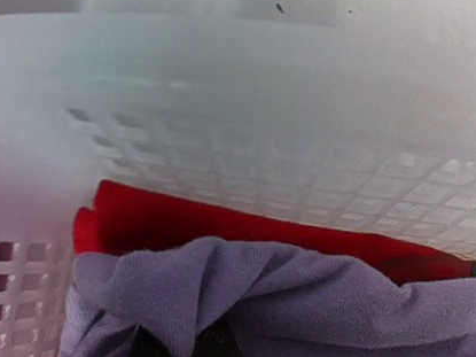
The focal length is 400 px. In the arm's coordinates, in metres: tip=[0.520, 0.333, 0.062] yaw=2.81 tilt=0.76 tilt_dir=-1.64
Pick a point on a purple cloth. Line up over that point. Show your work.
Purple cloth: pixel (322, 326)
Spot straight below the gripper: (183, 318)
Gap right in the picture ≈ 0.035 m
Gap up in the picture ≈ -0.005 m
Picture right, in the arm's axes = (cos(yaw), sin(yaw)) = (cos(2.81), sin(2.81)) = (-0.946, 0.326)
Picture up, in the arm's axes = (-sin(yaw), cos(yaw)) = (-0.326, -0.946)
Move = gap right · picture right + gap up · picture up = 0.035 · (-0.946, 0.326) + (-0.005) · (-0.326, -0.946) = (-0.031, 0.016) m
Target = tip + move = (0.520, 0.333) + (-0.031, 0.016) = (0.489, 0.349) m
Length of the move = √((-0.031)² + 0.016²) = 0.035 m
Lined up to begin with (within 0.02 m)? 0.035 ≥ 0.02, so no
